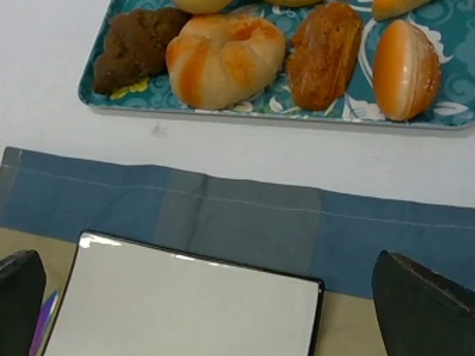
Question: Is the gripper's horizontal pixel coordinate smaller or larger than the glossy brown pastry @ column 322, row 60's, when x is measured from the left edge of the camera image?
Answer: smaller

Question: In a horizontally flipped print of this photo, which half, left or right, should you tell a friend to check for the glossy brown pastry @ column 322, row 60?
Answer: left

